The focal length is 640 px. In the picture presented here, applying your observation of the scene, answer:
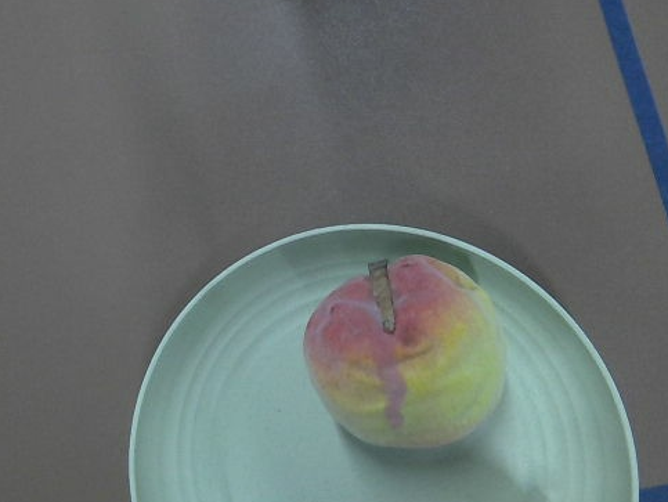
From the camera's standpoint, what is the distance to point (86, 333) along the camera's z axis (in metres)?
0.342

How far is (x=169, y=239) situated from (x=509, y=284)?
0.574 ft

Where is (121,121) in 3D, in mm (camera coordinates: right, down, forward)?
(-117, -72, 346)

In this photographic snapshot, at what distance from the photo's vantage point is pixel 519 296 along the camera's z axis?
0.293 m

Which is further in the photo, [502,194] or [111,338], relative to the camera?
[111,338]

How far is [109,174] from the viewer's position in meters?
0.345

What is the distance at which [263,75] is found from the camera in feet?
1.104

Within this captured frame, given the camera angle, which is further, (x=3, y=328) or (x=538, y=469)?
(x=3, y=328)

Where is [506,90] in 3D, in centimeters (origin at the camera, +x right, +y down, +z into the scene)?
(8.5, -7.9, 32.0)

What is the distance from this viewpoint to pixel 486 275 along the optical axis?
295mm

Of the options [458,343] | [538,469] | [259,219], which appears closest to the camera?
[458,343]

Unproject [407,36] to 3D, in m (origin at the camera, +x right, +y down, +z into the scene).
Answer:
(0.037, -0.109, 0.328)

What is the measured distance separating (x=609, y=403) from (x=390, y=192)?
0.451ft

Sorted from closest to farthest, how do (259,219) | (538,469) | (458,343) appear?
(458,343) < (538,469) < (259,219)

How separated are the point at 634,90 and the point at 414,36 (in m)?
0.108

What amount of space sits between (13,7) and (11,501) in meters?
0.280

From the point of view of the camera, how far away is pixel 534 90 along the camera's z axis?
319 mm

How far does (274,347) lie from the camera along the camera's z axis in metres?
0.321

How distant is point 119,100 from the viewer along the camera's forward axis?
13.63 inches

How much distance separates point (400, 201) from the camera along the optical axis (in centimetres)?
32.4

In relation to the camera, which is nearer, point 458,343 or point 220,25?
point 458,343

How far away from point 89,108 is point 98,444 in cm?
18.5

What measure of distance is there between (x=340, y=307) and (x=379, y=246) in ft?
0.192
